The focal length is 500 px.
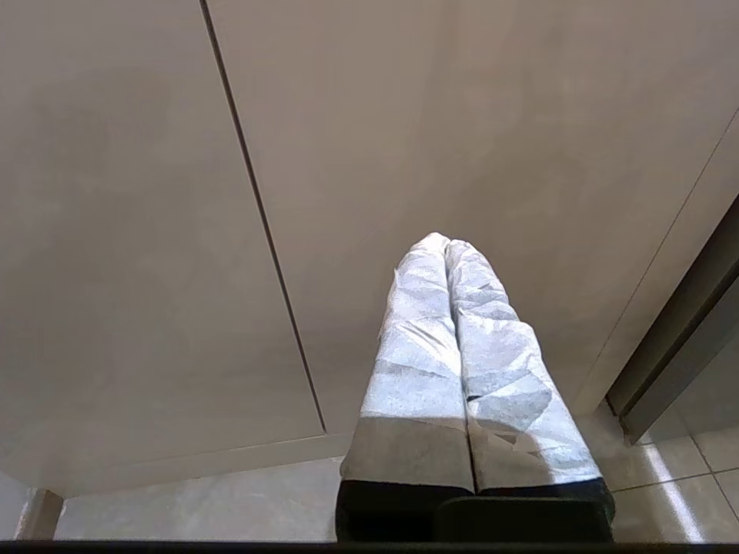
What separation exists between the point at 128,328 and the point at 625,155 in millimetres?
572

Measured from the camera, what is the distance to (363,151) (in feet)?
1.470

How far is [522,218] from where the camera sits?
0.541 metres

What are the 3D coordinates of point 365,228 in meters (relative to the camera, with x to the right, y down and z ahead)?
(-0.003, -0.051, 0.520)

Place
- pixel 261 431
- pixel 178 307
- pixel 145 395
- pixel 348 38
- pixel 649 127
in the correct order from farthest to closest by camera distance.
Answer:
1. pixel 261 431
2. pixel 145 395
3. pixel 178 307
4. pixel 649 127
5. pixel 348 38

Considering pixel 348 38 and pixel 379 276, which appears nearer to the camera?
pixel 348 38

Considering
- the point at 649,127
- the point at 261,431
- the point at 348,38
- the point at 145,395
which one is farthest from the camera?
the point at 261,431

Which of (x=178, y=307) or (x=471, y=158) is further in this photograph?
(x=178, y=307)

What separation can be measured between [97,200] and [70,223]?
40mm

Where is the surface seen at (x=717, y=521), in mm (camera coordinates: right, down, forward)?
(635, 446, 865)

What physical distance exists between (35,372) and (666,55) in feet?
2.483

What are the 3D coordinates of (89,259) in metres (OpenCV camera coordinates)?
(-0.269, -0.017, 0.501)

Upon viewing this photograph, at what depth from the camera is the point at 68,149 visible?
16.09 inches

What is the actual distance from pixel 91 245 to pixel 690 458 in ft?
3.514

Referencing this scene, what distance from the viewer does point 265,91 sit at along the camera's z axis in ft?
1.293

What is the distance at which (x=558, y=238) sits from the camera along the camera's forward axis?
1.885 ft

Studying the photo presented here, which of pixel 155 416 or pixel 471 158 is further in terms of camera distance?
pixel 155 416

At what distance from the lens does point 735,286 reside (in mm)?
625

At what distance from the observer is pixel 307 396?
77.9 centimetres

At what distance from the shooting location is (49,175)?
1.393 ft

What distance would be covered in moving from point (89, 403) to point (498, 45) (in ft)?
2.223

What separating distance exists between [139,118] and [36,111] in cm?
6.9

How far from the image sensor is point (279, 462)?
37.89 inches
